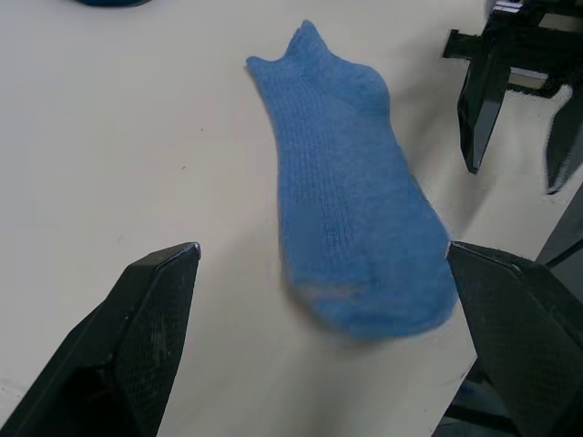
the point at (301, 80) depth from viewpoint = 9.5 inches
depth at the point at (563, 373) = 2.3 inches
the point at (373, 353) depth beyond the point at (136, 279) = 3.4 inches
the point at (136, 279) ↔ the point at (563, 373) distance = 3.0 inches
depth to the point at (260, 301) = 6.2 inches
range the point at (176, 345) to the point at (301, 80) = 8.0 inches
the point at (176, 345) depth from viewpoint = 3.2 inches
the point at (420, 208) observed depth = 8.1 inches
